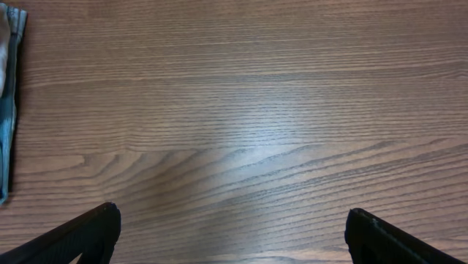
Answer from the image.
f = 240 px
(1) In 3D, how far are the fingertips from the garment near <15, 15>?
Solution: About 36.3 cm
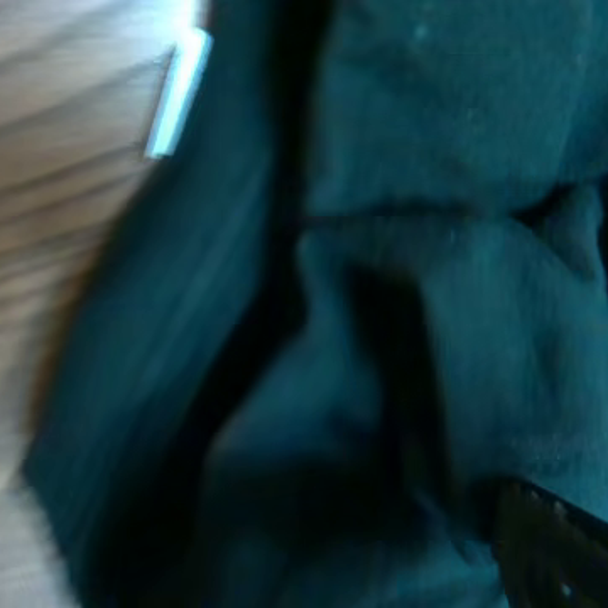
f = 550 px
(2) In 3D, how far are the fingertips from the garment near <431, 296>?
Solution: About 5.4 cm
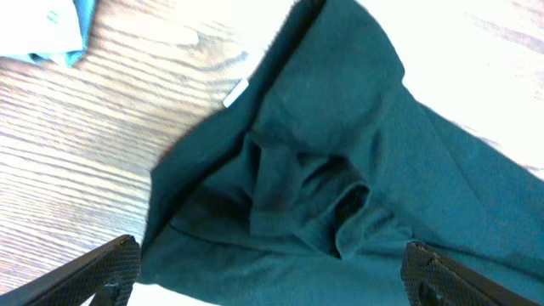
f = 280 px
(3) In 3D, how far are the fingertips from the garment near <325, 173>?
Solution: About 14.6 cm
